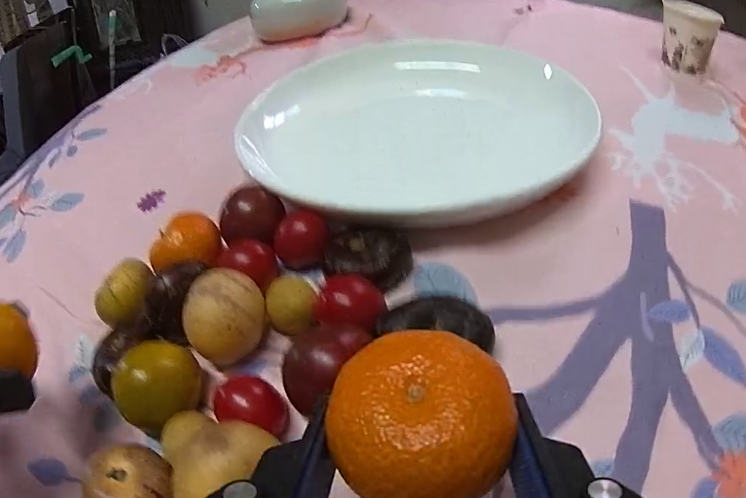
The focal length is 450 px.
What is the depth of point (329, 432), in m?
0.101
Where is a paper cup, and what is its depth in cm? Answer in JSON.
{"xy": [692, 28], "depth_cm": 34.8}
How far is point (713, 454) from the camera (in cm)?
15.3
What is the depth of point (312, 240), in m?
0.223
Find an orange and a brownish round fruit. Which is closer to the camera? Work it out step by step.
Orange: at (420, 417), depth ≈ 9.2 cm
Brownish round fruit: at (128, 477), depth ≈ 13.1 cm
Depths: 9.2 < 13.1
Closer to the camera: orange
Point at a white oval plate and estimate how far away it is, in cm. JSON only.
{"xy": [408, 134], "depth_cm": 31.4}
